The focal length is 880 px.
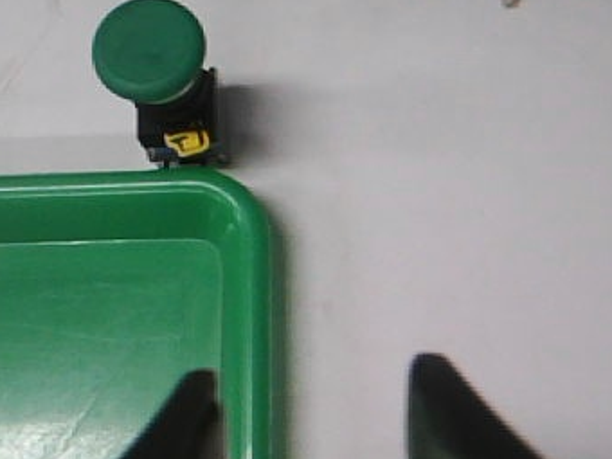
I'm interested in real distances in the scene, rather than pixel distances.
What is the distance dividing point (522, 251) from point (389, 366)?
68 mm

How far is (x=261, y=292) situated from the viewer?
0.32 metres

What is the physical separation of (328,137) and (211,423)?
271 mm

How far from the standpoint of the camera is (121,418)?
332 mm

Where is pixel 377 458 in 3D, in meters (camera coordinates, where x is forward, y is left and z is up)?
(0.323, -0.025, -0.082)

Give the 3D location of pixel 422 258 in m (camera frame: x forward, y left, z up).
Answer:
(0.344, -0.045, -0.011)

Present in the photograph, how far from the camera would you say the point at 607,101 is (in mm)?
358

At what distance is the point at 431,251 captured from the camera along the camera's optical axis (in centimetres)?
34.5

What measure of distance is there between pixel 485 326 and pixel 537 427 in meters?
0.04

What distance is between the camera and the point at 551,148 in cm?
35.4

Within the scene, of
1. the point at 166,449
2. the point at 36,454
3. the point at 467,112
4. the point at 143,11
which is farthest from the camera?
the point at 467,112

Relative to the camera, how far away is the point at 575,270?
339 millimetres

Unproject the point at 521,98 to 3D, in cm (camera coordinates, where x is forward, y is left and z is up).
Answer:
(36.1, -8.8, 5.4)

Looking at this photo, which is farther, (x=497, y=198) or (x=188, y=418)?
(x=497, y=198)

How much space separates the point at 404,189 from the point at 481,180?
31mm

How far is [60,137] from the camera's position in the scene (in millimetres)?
368

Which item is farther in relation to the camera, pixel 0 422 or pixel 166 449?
pixel 0 422

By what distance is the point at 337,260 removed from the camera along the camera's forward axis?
345 mm

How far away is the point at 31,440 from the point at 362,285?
135 millimetres

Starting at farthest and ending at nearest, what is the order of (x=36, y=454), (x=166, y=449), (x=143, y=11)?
(x=36, y=454), (x=143, y=11), (x=166, y=449)

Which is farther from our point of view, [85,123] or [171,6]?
[85,123]

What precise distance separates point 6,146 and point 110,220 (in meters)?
0.06

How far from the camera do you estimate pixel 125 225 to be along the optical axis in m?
0.35
